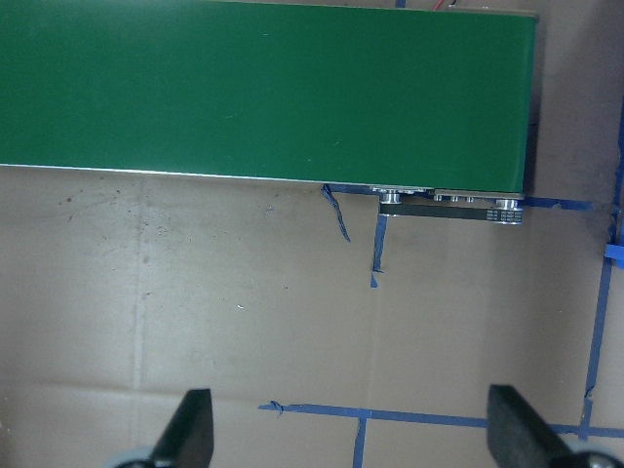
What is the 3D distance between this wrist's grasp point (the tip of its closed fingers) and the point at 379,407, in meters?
0.358

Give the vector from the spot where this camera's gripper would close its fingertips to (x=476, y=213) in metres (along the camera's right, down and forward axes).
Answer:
(0.133, -0.076, 0.244)

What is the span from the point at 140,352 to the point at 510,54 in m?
0.466

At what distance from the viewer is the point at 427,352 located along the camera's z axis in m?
0.483

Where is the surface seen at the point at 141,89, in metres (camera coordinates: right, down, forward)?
(-0.152, -0.128, 0.399)

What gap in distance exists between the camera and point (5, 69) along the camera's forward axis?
1.316 feet

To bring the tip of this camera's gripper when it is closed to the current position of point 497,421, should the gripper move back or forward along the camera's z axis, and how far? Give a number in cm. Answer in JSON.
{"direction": "back", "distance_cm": 2.3}

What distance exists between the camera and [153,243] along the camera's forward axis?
0.480 meters

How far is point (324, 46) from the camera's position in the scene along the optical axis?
39.3 cm

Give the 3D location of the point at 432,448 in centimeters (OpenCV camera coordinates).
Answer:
(12.8, 23.2, 49.1)

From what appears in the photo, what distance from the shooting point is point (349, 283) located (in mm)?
479

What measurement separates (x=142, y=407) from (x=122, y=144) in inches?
11.20

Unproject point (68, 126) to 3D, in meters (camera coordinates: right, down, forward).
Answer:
(-0.218, -0.096, 0.402)

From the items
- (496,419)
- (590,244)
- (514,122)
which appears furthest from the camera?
(590,244)

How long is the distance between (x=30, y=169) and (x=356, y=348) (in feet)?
1.292

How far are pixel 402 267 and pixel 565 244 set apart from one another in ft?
0.562

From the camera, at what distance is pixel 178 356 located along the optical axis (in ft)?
1.606

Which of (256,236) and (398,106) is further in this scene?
(256,236)

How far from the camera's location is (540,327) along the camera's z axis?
0.478m

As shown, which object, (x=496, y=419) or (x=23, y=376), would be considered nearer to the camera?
(x=496, y=419)

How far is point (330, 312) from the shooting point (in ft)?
1.582

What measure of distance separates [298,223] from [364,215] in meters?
0.069

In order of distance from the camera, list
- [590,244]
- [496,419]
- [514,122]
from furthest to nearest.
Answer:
[590,244], [514,122], [496,419]

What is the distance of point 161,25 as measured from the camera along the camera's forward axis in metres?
0.395

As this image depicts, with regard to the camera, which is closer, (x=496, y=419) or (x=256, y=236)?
(x=496, y=419)

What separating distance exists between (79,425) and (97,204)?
0.245 meters

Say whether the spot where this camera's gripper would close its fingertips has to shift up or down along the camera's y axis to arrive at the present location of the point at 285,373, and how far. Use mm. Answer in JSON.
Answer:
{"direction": "down", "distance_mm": 93}
